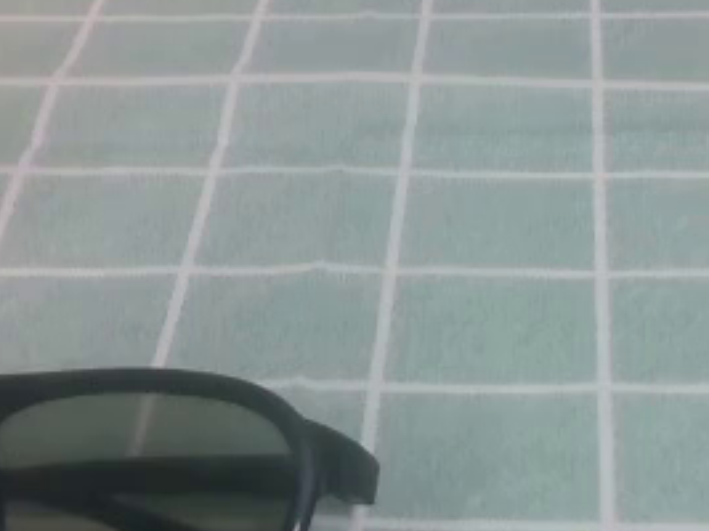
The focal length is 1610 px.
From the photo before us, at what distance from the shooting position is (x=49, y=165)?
0.429 m

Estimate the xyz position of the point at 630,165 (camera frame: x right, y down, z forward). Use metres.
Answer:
(0.070, -0.026, 0.411)

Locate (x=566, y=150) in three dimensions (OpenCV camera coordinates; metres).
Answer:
(0.055, -0.030, 0.419)

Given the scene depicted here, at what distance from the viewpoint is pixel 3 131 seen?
0.444m

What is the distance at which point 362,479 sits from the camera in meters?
0.324

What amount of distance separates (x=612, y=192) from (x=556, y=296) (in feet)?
0.143

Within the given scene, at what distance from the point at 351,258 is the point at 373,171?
0.122ft

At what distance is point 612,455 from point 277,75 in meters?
0.175

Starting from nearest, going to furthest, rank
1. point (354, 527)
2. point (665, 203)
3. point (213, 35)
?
point (354, 527) < point (665, 203) < point (213, 35)

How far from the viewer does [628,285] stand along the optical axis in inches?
14.64

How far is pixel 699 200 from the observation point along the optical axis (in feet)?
1.299

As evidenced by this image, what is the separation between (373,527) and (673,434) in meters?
0.067

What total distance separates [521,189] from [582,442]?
0.094m

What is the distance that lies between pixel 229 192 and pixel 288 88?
5.0cm

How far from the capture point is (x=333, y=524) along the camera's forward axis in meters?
0.318

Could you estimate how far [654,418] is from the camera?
33.5 centimetres

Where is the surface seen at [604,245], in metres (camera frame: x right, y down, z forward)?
(0.060, -0.005, 0.385)

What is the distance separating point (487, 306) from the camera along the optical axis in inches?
14.55

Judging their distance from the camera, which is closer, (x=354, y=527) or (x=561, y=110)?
(x=354, y=527)

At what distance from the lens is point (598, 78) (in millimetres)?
446

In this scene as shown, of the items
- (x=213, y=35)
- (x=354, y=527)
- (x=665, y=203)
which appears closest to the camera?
(x=354, y=527)

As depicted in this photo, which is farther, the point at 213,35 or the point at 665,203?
the point at 213,35
